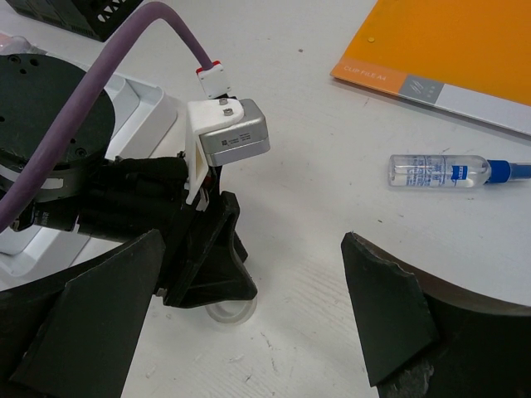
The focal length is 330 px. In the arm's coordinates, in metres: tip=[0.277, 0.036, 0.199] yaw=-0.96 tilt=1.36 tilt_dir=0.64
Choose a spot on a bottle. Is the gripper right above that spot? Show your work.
Bottle: pixel (410, 170)
Spot straight below the gripper: (290, 306)
Gap right in the image ≈ 0.126 m
Gap up in the image ≈ 0.122 m
Image right, in the arm's axes = (cos(yaw), sin(yaw)) = (cos(-0.96), sin(-0.96)) = (0.574, -0.819)
Image up, in the arm's axes = (-sin(yaw), cos(yaw)) = (0.819, 0.574)
Move = gap right · image right + gap up · image up = 0.126 · (0.574, -0.819) + 0.122 · (0.819, 0.574) = (0.172, -0.033) m
Target = tip + move = (0.277, 0.036) + (0.172, -0.033) = (0.449, 0.003) m
Distance to move = √(0.172² + (-0.033)²) = 0.175 m
Lined up (within 0.02 m)? 0.175 ≥ 0.02, so no
